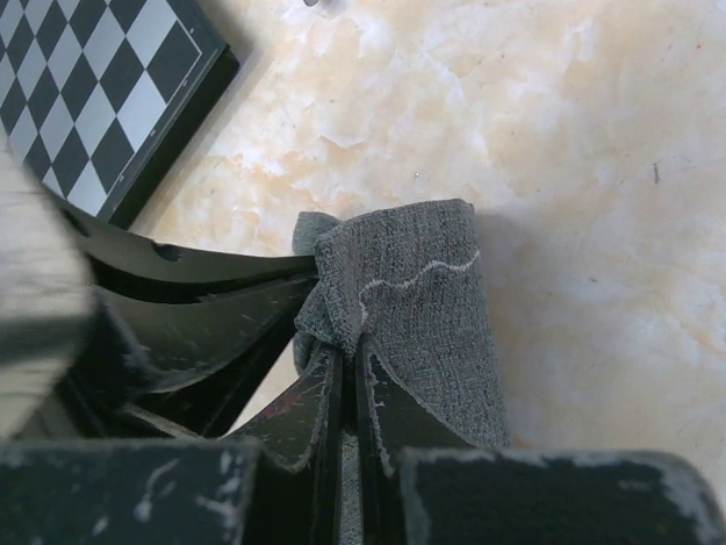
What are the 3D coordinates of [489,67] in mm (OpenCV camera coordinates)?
(50, -81, 198)

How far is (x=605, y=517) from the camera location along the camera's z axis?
0.100 ft

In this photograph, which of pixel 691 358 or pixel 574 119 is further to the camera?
pixel 574 119

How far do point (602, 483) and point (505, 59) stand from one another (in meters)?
0.194

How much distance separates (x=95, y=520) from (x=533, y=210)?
177 mm

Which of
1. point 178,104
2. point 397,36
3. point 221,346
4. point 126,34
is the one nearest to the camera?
point 221,346

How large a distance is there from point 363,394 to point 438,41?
17.0 centimetres

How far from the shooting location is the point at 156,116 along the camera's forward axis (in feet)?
0.933

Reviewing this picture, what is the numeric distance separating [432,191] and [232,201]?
0.120 meters

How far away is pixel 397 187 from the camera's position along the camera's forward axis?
21.7 centimetres

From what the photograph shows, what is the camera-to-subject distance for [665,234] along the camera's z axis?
160mm

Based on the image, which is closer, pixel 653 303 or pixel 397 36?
pixel 653 303

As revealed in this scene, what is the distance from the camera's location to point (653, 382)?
158mm

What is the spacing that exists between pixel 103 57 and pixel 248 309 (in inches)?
10.59

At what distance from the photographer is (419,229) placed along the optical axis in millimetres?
157

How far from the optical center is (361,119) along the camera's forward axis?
0.231m

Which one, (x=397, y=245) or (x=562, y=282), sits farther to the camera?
(x=562, y=282)

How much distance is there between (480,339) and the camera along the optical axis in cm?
17.1

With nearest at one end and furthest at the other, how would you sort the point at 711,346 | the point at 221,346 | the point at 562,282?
the point at 221,346
the point at 711,346
the point at 562,282

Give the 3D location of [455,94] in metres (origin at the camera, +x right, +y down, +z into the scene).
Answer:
(0.038, -0.073, 0.205)

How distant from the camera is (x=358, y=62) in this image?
0.771ft

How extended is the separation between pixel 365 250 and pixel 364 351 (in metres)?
0.033

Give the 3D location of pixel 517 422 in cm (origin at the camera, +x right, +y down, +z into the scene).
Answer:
(5.6, 5.4, 18.0)
